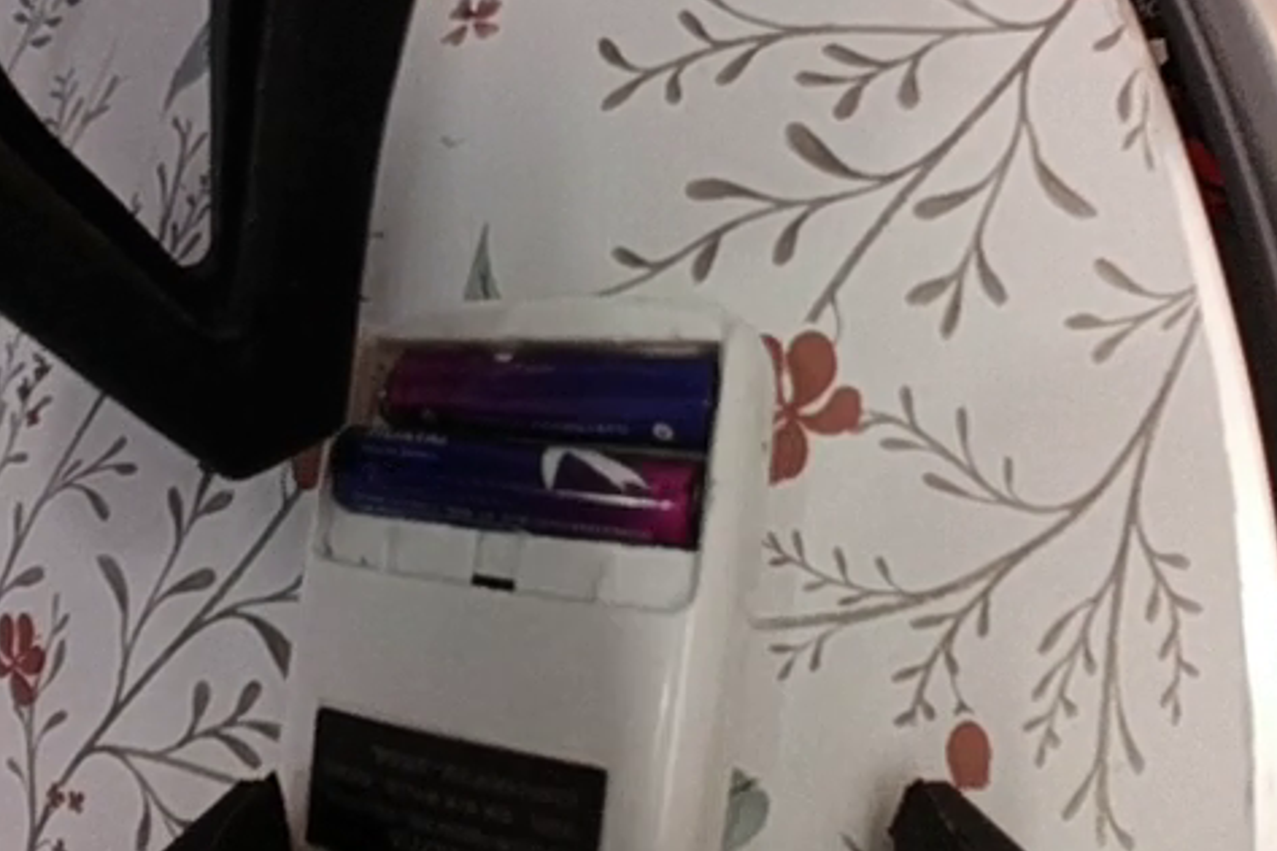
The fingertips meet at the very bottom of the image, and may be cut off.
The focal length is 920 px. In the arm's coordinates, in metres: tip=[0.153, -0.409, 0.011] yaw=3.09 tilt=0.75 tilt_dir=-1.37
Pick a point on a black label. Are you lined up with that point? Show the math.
Black label: at (457, 814)
Going straight down, the gripper lands at: (594, 835)
Error right in the image ≈ -0.012 m
Error up in the image ≈ 0.003 m
Image right, in the arm's axes = (cos(yaw), sin(yaw)) = (cos(3.09), sin(3.09)) = (-0.999, 0.052)
Image up, in the arm's axes = (-sin(yaw), cos(yaw)) = (-0.052, -0.999)
Move = error right * image right + error up * image up = -0.012 * (-0.999, 0.052) + 0.003 * (-0.052, -0.999) = (0.012, -0.004) m
Goal = tip + move = (0.153, -0.409) + (0.012, -0.004) = (0.165, -0.413) m
Distance to move = sqrt(0.012^2 + (-0.004)^2) = 0.013 m
Lined up (within 0.02 m)? 0.013 < 0.02, so yes
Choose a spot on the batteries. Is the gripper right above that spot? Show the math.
Batteries: at (519, 490)
Going straight down, the gripper lands at: (594, 835)
Error right in the image ≈ -0.006 m
Error up in the image ≈ 0.039 m
Image right, in the arm's axes = (cos(yaw), sin(yaw)) = (cos(3.09), sin(3.09)) = (-0.999, 0.052)
Image up, in the arm's axes = (-sin(yaw), cos(yaw)) = (-0.052, -0.999)
Move = error right * image right + error up * image up = -0.006 * (-0.999, 0.052) + 0.039 * (-0.052, -0.999) = (0.004, -0.039) m
Goal = tip + move = (0.153, -0.409) + (0.004, -0.039) = (0.157, -0.448) m
Distance to move = sqrt(0.004^2 + (-0.039)^2) = 0.039 m
Lined up (within 0.02 m)? 0.039 >= 0.02, so no
